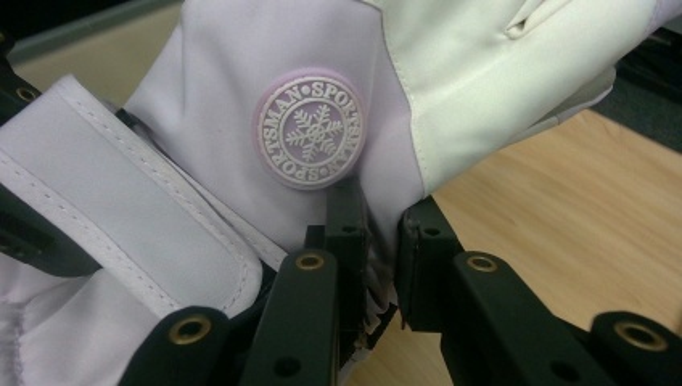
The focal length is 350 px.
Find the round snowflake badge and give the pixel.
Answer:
[311, 131]

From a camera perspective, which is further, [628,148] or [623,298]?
[628,148]

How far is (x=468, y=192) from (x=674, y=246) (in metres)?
0.167

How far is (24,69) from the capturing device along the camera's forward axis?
0.809 ft

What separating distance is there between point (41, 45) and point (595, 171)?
0.465 m

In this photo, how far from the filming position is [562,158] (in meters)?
0.330

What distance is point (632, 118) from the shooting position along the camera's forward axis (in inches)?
51.91

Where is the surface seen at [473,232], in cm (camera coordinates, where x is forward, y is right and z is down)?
(27.8, 10.6, 3.2)

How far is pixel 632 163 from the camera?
1.090ft

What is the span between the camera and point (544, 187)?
1.012 feet

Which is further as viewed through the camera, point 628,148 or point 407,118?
point 628,148

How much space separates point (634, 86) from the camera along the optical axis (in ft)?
4.691

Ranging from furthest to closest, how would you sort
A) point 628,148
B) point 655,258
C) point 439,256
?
point 628,148 → point 655,258 → point 439,256

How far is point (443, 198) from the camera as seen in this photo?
29.5 centimetres

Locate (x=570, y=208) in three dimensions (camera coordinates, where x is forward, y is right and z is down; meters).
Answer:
(0.297, 0.197, 0.013)

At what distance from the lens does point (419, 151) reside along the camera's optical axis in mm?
82

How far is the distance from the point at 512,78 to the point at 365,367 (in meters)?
0.194

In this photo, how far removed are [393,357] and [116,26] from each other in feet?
1.054
